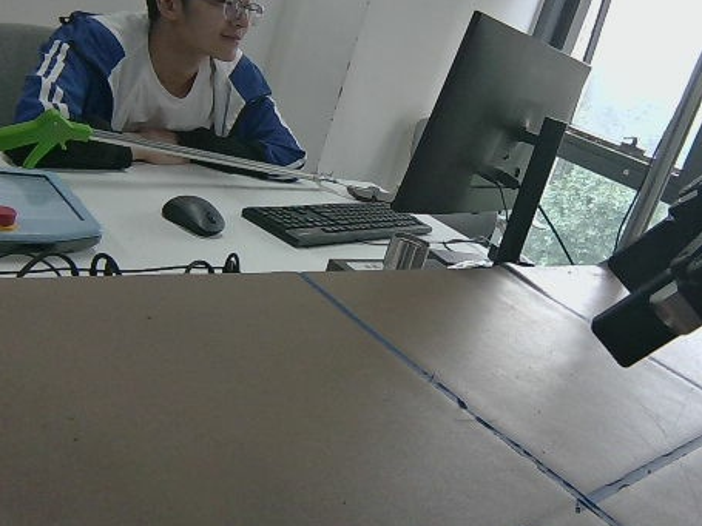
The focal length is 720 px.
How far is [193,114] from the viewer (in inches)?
58.58

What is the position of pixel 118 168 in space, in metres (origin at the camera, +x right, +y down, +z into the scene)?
(-0.408, -0.166, 1.290)

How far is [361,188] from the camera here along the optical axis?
5.539 feet

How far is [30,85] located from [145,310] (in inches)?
29.62

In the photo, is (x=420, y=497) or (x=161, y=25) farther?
(x=161, y=25)

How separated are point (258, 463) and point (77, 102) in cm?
99.0

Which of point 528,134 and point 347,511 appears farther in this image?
point 528,134

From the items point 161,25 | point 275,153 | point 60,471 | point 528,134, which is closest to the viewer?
point 60,471

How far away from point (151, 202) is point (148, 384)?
0.71 meters

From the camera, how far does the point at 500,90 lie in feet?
3.71

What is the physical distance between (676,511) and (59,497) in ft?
1.53

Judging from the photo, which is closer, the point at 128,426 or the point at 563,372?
the point at 128,426

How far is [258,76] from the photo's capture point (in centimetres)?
157.3

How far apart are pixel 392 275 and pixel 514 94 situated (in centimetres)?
45.0

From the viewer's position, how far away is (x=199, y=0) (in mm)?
1333

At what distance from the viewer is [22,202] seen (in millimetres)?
957

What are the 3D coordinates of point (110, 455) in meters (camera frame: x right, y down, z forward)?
(-0.145, 0.116, 0.453)

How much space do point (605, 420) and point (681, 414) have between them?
13.3cm

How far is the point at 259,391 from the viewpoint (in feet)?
1.86

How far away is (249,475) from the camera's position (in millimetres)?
472

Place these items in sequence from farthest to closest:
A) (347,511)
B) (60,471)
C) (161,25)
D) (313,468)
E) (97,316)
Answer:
1. (161,25)
2. (97,316)
3. (313,468)
4. (347,511)
5. (60,471)

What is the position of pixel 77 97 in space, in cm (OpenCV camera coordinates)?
(-47.7, -29.0, 128.5)

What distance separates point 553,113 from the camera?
131.6 centimetres
